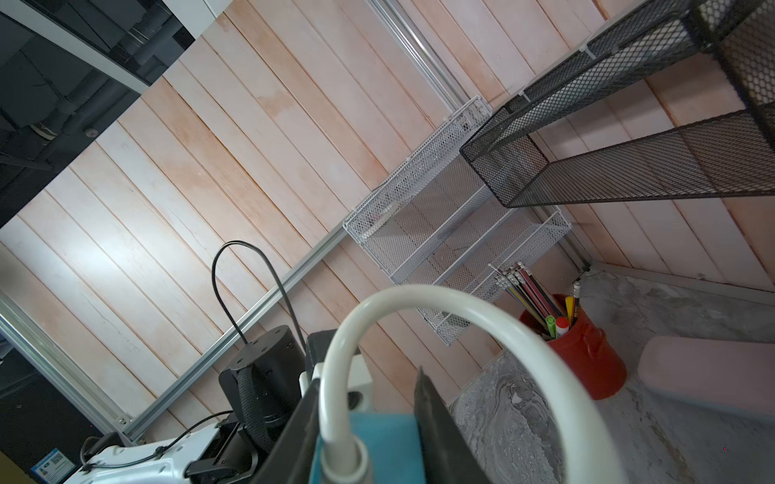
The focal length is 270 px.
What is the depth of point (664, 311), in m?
0.414
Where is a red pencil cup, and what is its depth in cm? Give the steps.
Position in the image: (582, 347)
Endpoints: (569, 329), (618, 390)
Size in the image = sqrt((618 - 569)**2 + (390 - 329)**2) = 78 px
Actual size ~ 11.0 cm
Depth = focal length * actual size / size in the image = 270 * 11.0 / 78 = 38.1 cm
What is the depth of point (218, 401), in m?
0.615
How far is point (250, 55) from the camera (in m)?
0.576
